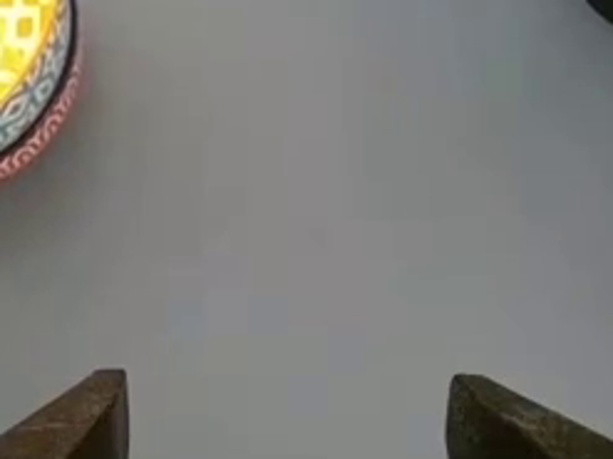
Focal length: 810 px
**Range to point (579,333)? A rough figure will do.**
I'd say 0.34 m.

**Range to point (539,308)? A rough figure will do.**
I'd say 0.34 m.

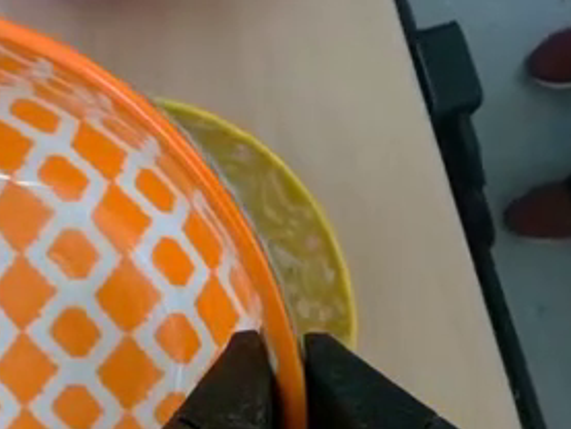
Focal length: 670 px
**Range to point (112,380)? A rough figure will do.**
I'd say 0.14 m.

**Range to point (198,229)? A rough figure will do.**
I'd say 0.13 m.

